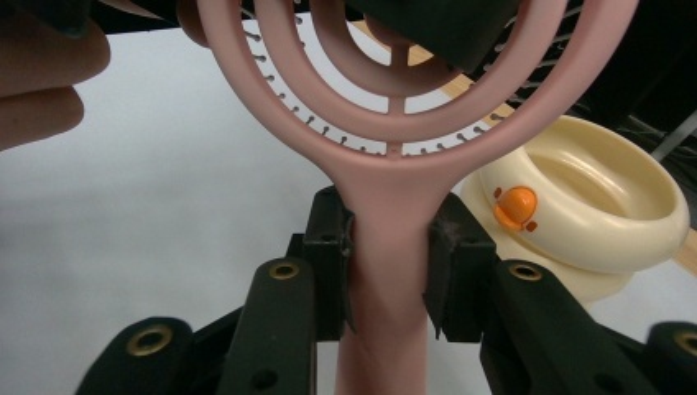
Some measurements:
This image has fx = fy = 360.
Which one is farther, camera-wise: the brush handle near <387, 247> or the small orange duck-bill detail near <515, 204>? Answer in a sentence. Measured from the camera, the farther of the brush handle near <387, 247> and the small orange duck-bill detail near <515, 204> is the small orange duck-bill detail.
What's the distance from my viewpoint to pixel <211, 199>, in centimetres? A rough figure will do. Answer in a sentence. Relative to the camera, pixel <211, 199> sits at a depth of 25 centimetres.
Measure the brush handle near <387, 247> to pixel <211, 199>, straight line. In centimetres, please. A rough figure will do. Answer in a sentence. In the real scene, the brush handle near <387, 247> and pixel <211, 199> are separated by 20 centimetres, point to point.
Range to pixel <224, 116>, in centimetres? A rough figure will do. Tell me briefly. Pixel <224, 116> lies at roughly 32 centimetres from the camera.
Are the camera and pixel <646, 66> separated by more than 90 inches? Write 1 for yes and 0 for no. 0
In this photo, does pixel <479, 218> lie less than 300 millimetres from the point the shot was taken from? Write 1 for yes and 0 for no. 1
